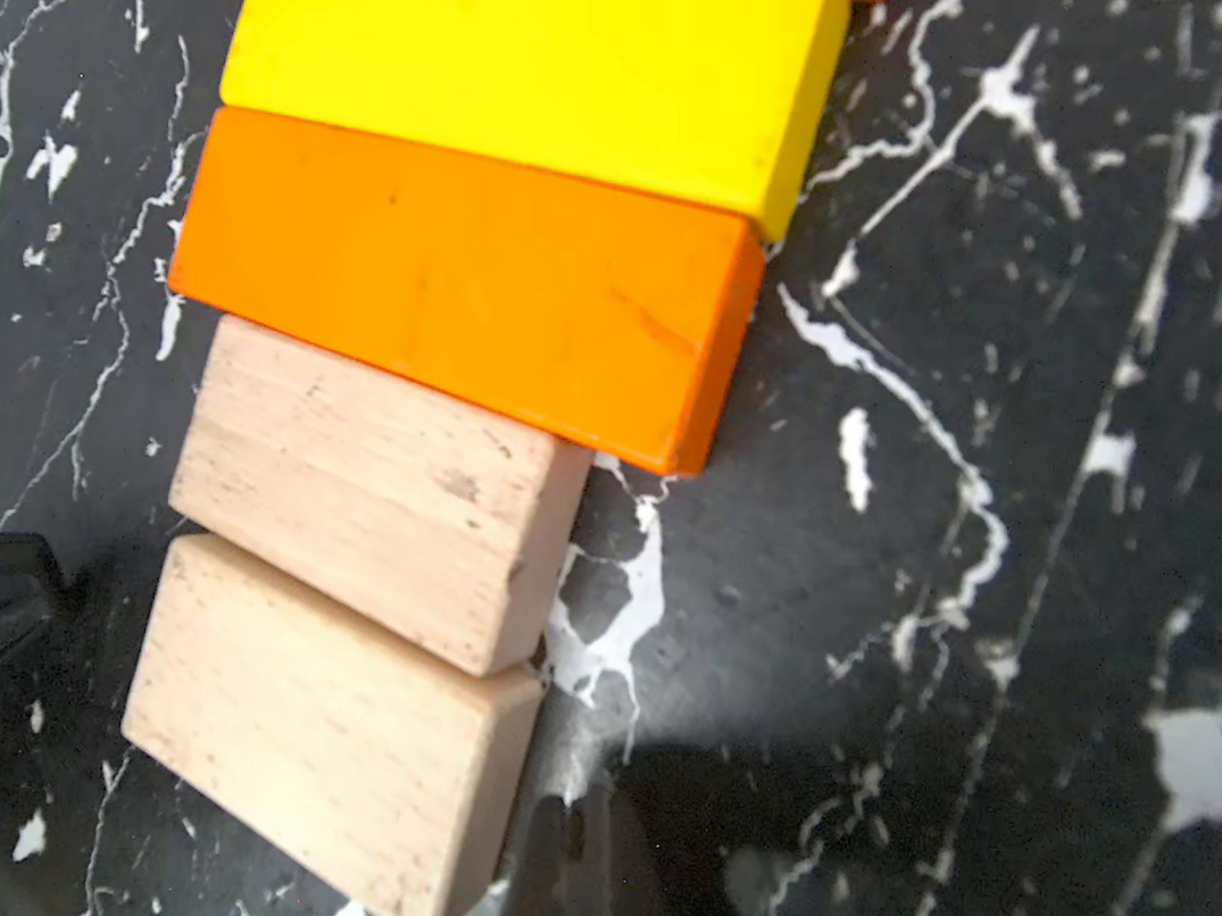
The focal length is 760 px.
<question>the wood block @ (354, 746) broader than 6 centimetres
a: No
b: Yes</question>
<answer>a</answer>
<question>Distance of the wood block @ (354, 746) from the lens?
a: 5.5 centimetres
b: 9.6 centimetres</question>
<answer>b</answer>
